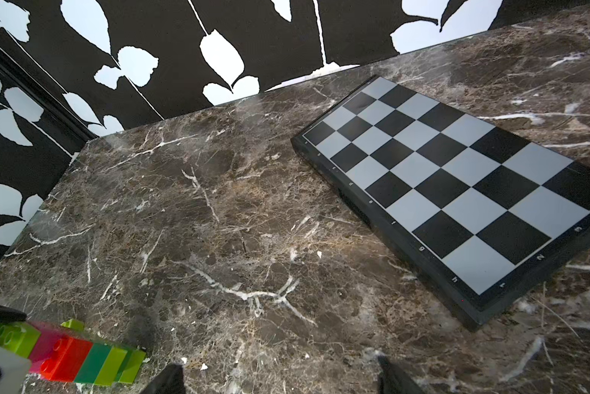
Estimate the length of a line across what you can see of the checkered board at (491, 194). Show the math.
Real span: about 27.8 cm
Edge pixels: (376, 76), (560, 265)
Span in the image = sqrt((560 - 376)^2 + (265 - 76)^2) = 264 px
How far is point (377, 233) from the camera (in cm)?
25.1
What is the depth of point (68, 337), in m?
0.224
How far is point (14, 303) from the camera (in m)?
0.464
